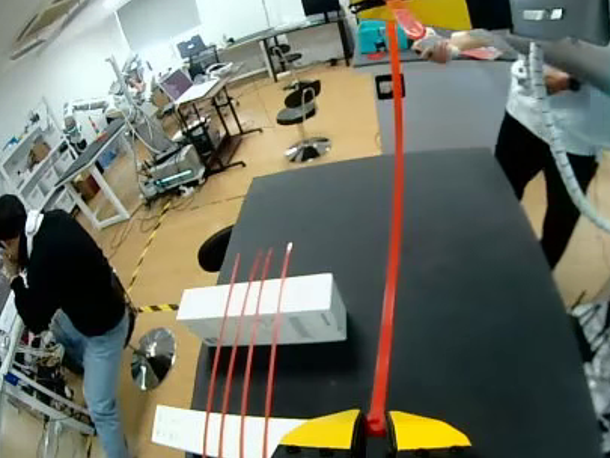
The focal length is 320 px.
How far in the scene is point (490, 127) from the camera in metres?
1.620

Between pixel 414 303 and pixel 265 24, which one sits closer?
pixel 414 303

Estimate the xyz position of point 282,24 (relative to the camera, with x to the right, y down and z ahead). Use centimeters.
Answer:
(-55.9, -326.8, 437.4)

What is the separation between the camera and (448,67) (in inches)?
56.69

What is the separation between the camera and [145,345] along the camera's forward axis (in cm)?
166.2

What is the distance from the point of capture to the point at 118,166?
4275mm

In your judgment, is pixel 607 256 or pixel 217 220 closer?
pixel 607 256

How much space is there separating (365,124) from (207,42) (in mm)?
3805

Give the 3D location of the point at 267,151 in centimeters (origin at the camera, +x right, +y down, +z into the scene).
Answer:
(-36.0, -70.3, 284.4)

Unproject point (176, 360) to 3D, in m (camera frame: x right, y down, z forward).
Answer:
(-0.742, 0.679, 1.562)

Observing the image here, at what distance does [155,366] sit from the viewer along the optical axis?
1.550 m

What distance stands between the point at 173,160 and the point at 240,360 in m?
2.421

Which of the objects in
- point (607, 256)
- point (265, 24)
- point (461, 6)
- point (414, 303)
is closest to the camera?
point (461, 6)

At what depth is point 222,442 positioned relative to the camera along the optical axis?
33.8 centimetres

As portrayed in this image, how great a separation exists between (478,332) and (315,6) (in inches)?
182.62

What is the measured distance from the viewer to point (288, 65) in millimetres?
4242

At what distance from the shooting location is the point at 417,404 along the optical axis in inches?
15.40

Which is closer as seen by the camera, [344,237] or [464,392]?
[464,392]

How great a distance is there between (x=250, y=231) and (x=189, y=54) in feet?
17.839

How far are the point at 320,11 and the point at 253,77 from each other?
1.572 metres

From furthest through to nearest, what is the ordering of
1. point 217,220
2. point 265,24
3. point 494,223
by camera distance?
point 265,24, point 217,220, point 494,223

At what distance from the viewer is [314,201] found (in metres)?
0.797

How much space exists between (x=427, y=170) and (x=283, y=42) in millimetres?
4468
